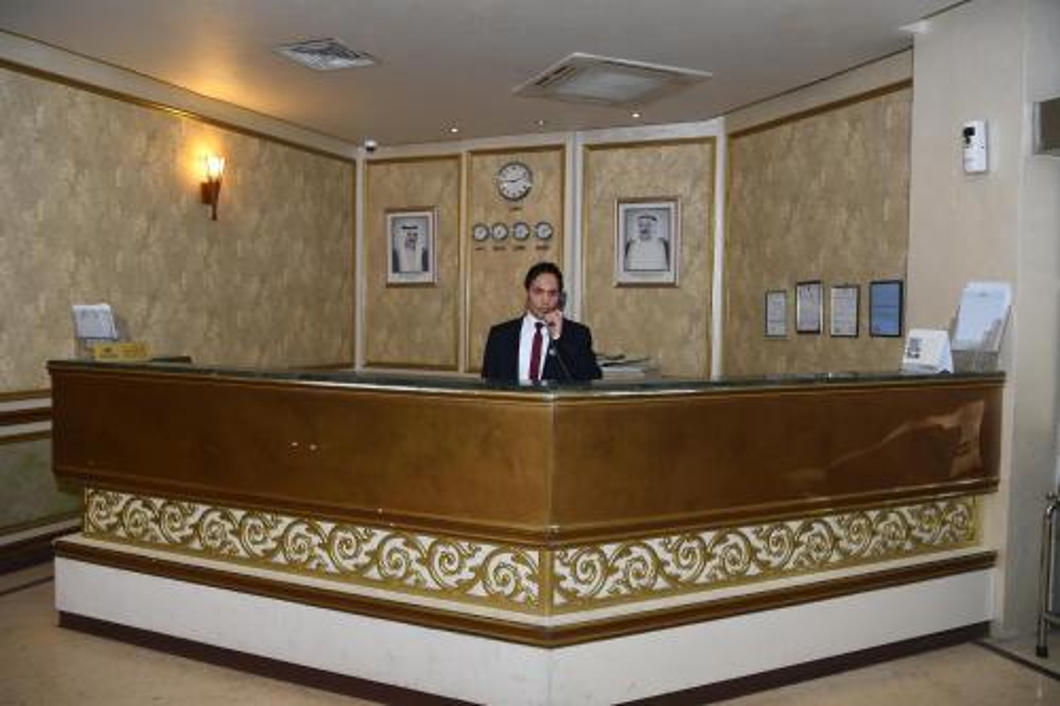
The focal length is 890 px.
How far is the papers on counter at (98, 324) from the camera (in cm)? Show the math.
Endpoints: (73, 321), (116, 321)
True size ≈ 23.1 cm
Size in pixels = 116 − 73 = 43 px
Depth = focal length × true size / size in pixels = 890 × 23.1 / 43 = 478.1 cm
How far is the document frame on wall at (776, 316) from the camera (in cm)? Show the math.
Endpoints: (776, 290), (776, 338)
True size ≈ 32.3 cm
Size in pixels = 338 − 290 = 48 px
Depth = focal length × true size / size in pixels = 890 × 32.3 / 48 = 598.9 cm
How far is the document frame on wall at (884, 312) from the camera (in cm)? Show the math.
Endpoints: (886, 279), (886, 338)
True size ≈ 33.0 cm
Size in pixels = 338 − 279 = 59 px
Depth = focal length × true size / size in pixels = 890 × 33.0 / 59 = 497.8 cm
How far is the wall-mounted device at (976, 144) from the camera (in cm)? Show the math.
Endpoints: (974, 120), (976, 174)
True size ≈ 24.9 cm
Size in pixels = √((976 − 974)² + (174 − 120)²) = 54 px
Depth = focal length × true size / size in pixels = 890 × 24.9 / 54 = 410.4 cm
